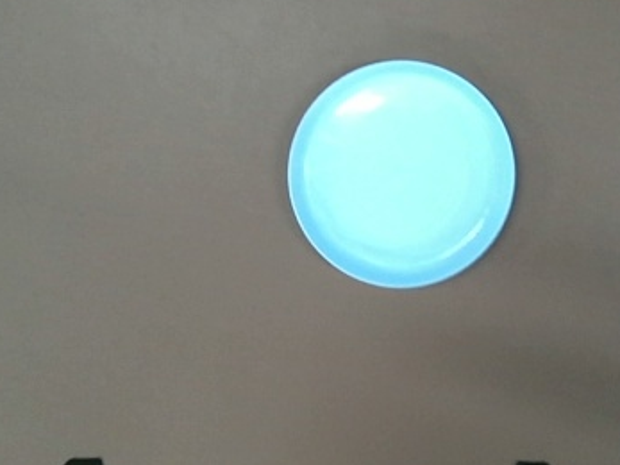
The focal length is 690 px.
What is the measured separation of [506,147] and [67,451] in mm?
492

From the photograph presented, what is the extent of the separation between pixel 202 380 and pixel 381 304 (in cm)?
17.9

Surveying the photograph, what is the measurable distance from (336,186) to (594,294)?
9.33 inches

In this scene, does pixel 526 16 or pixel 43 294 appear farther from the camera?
pixel 43 294

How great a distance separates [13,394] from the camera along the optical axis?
669 millimetres

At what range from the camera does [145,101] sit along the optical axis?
2.018 feet

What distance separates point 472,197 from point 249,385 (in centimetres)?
26.1

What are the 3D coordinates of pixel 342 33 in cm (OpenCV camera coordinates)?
(2.7, -16.7, 58.2)

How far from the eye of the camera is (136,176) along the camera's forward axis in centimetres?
62.5

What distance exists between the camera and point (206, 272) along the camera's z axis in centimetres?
62.6

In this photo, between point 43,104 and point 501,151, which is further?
point 43,104

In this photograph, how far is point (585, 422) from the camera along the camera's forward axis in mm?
587

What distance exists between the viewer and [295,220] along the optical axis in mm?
608

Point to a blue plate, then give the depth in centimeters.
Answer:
(401, 174), 58.4 centimeters

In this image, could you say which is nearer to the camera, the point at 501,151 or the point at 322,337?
the point at 501,151

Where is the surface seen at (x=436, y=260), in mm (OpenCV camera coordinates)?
(108, 24, 584)

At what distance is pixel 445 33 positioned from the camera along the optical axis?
0.57 m

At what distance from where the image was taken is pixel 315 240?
0.59 metres
